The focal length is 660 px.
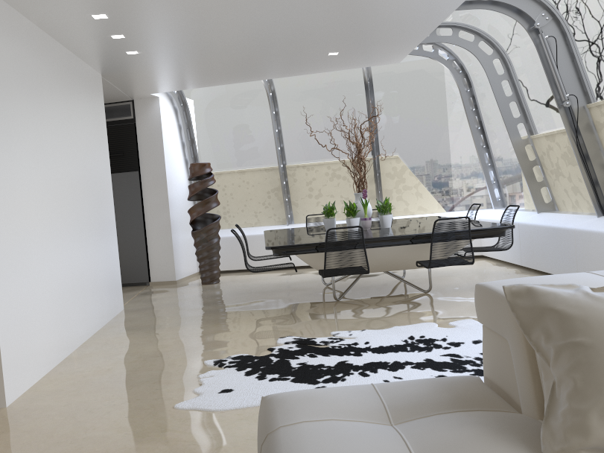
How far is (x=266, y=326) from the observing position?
6.37 m

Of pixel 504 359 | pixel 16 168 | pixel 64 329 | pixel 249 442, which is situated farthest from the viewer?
pixel 64 329

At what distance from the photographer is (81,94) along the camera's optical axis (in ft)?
22.9

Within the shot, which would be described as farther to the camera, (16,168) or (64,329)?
(64,329)

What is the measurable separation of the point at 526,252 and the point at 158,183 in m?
5.44

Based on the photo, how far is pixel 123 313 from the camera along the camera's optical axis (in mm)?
7843

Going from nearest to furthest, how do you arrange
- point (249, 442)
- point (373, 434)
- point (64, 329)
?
1. point (373, 434)
2. point (249, 442)
3. point (64, 329)

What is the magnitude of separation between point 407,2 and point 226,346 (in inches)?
137

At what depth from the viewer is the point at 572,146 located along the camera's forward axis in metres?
7.15

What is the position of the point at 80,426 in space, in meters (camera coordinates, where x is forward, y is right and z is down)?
(3.87, -1.31, 1.18)

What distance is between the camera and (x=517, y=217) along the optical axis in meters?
9.06

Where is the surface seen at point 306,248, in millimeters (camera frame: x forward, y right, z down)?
(6516, 43, 216)

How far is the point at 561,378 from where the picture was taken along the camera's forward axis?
1.91 m

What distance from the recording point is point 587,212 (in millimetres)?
7932

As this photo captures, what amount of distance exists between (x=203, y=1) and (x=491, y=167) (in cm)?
639

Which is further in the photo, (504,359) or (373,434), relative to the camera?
(504,359)

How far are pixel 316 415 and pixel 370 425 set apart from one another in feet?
0.64

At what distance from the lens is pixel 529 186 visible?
870 centimetres

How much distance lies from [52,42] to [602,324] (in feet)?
18.5

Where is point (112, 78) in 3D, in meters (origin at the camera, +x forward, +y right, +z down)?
(8.31, -2.40, -1.88)

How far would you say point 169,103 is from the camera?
1046 centimetres

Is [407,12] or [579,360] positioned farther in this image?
[407,12]

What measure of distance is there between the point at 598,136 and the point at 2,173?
582 cm
